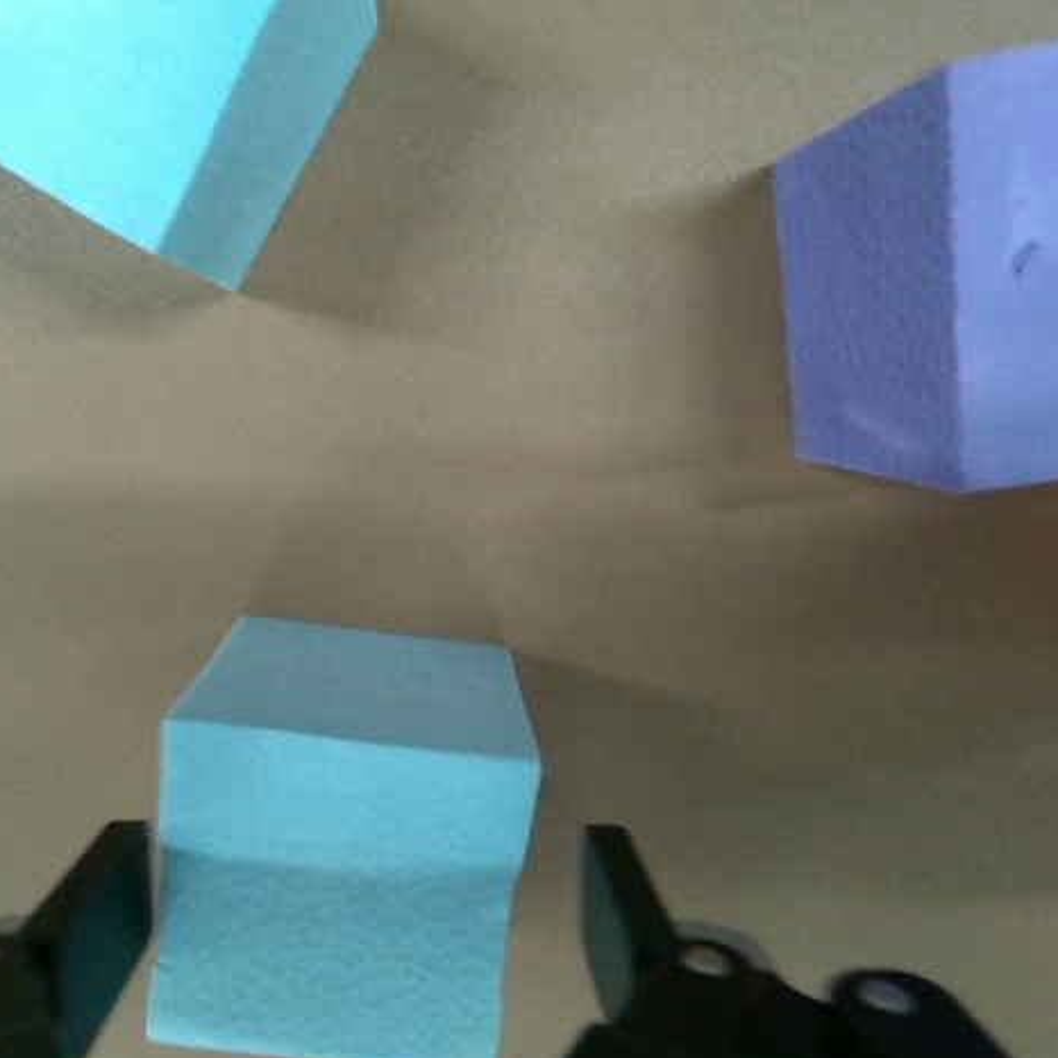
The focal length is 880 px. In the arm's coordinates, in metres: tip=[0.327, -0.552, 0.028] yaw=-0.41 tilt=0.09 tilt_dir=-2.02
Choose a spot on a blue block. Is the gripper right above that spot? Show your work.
Blue block: pixel (961, 225)
Going straight down, the gripper lands at: (365, 887)
Error right in the picture ≈ 0.088 m
Error up in the picture ≈ 0.112 m
Picture right, in the arm's axes = (cos(yaw), sin(yaw)) = (cos(-0.41), sin(-0.41)) = (0.917, -0.399)
Picture up, in the arm's axes = (-sin(yaw), cos(yaw)) = (0.399, 0.917)
Move = error right * picture right + error up * picture up = 0.088 * (0.917, -0.399) + 0.112 * (0.399, 0.917) = (0.125, 0.068) m
Goal = tip + move = (0.327, -0.552) + (0.125, 0.068) = (0.452, -0.484) m
Length of the move = sqrt(0.125^2 + 0.068^2) = 0.142 m
Lined up (within 0.02 m)? 0.142 >= 0.02, so no
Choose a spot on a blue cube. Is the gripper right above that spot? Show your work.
Blue cube: pixel (350, 770)
Going straight down, the gripper lands at: (365, 887)
Error right in the picture ≈ 0.000 m
Error up in the picture ≈ 0.034 m
Picture right, in the arm's axes = (cos(yaw), sin(yaw)) = (cos(-0.41), sin(-0.41)) = (0.917, -0.399)
Picture up, in the arm's axes = (-sin(yaw), cos(yaw)) = (0.399, 0.917)
Move = error right * picture right + error up * picture up = 0.000 * (0.917, -0.399) + 0.034 * (0.399, 0.917) = (0.014, 0.031) m
Goal = tip + move = (0.327, -0.552) + (0.014, 0.031) = (0.341, -0.521) m
Length of the move = sqrt(0.014^2 + 0.031^2) = 0.034 m
Lined up (within 0.02 m)? 0.034 >= 0.02, so no
